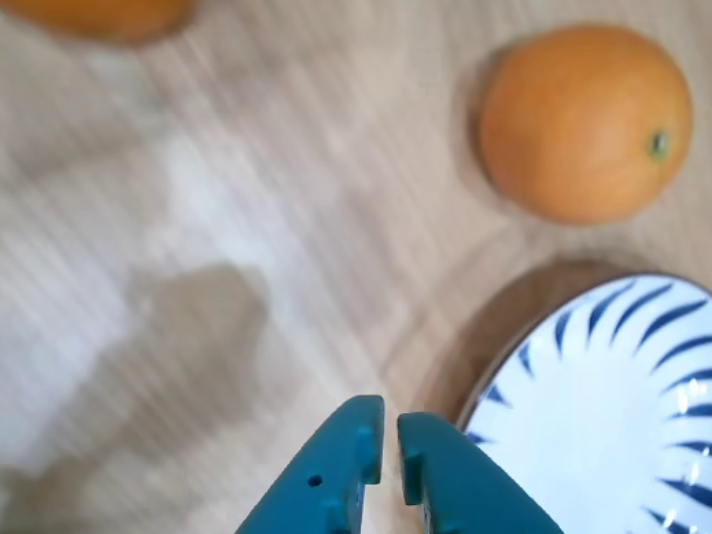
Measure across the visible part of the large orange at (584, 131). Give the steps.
Real span: about 7.7 cm
Opposite edges: (584, 25), (584, 223)
Span in the image = 223 - 25 = 198 px
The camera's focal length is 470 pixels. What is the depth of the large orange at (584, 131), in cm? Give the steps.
Distance = focal length * real span / span in the image = 470 * 7.7 / 198 = 18.3 cm
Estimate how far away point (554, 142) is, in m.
0.185
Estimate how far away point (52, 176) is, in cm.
16.1
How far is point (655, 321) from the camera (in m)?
0.268
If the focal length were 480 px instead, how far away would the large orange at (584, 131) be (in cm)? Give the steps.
Distance = focal length * real span / span in the image = 480 * 7.7 / 198 = 18.7 cm
